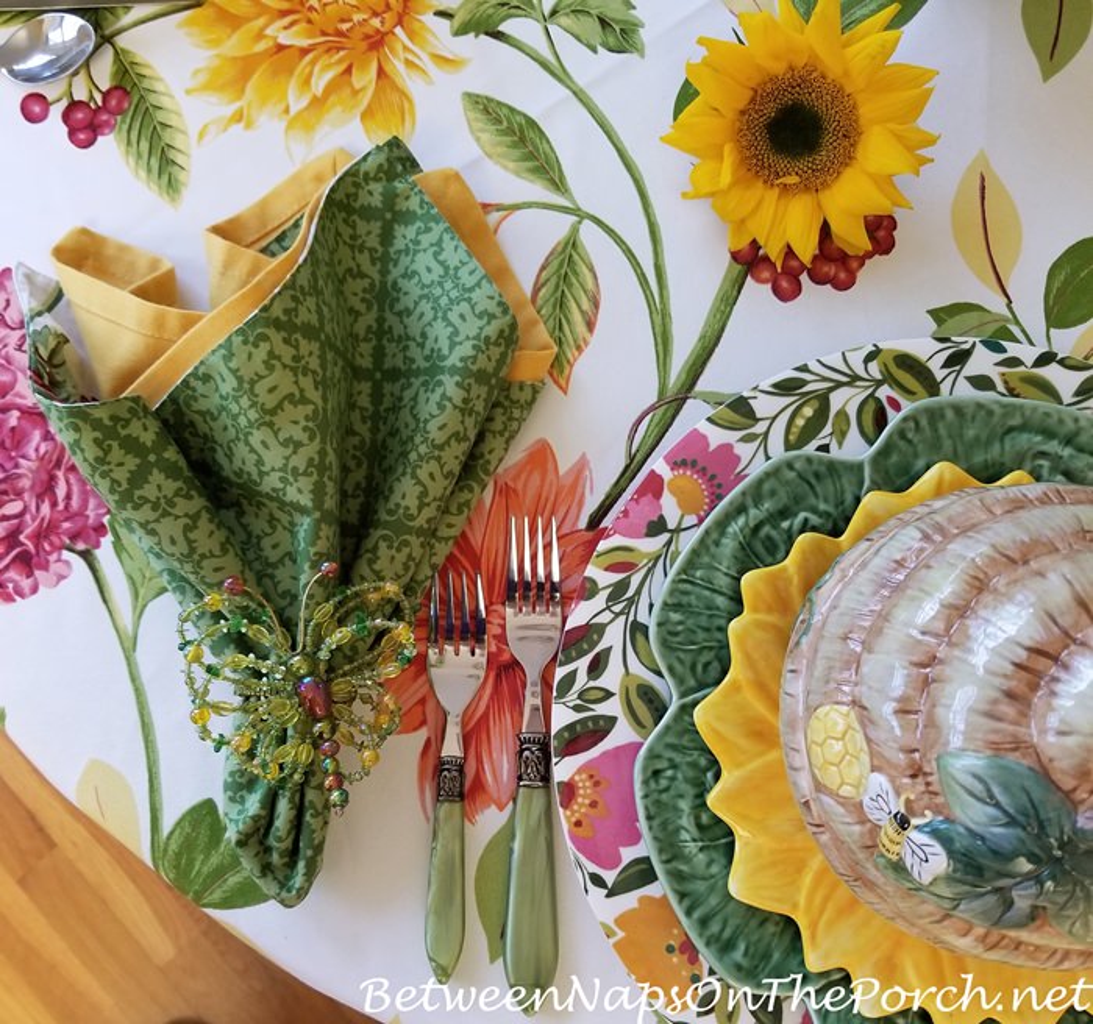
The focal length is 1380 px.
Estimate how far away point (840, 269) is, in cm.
63.0
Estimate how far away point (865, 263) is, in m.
0.632
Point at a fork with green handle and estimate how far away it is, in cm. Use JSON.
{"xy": [533, 771], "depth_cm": 58.7}
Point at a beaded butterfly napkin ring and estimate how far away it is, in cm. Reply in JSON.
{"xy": [300, 678], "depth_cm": 55.3}
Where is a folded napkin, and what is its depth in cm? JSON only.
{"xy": [295, 411], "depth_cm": 56.0}
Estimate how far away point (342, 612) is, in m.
0.572
